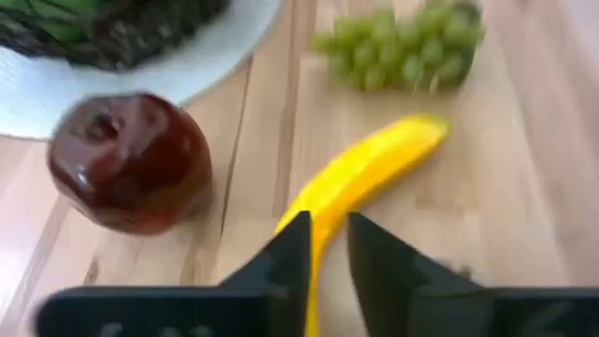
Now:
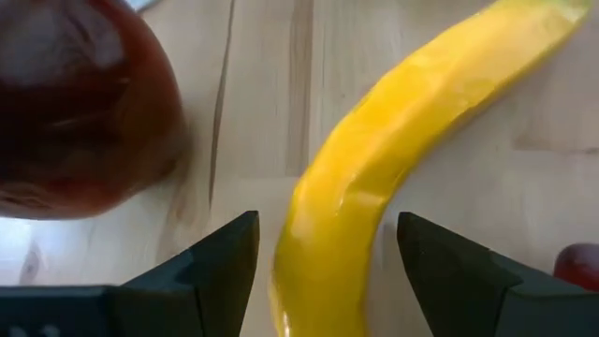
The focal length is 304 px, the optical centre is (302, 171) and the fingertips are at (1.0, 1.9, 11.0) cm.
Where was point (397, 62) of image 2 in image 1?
[343, 150]
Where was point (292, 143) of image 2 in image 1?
[277, 197]
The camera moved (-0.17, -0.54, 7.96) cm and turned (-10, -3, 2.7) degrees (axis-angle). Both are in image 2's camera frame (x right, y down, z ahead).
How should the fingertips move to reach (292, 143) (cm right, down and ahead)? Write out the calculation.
Same point in image 1: (277, 197)
Lens distortion: small
Without the rotation = (277, 197) rotated by (10, 3, -2.7) degrees = (293, 145)
Parallax in y = 145 - 143 = 2 px, too small to triangulate
Depth ≈ 14.0 cm
Right of the camera = (x - centre x) · depth / focal length = (292 - 302) · 14.0 / 304 = -0.5 cm
Down from the camera = (y - centre y) · depth / focal length = (143 - 171) · 14.0 / 304 = -1.3 cm
Offset = (right, down, depth) - fingertips = (-0.5, -1.3, 14.0) - (1.0, 1.9, 11.0) = (-1.5, -3.2, 3.0) cm
Between the fingers? no
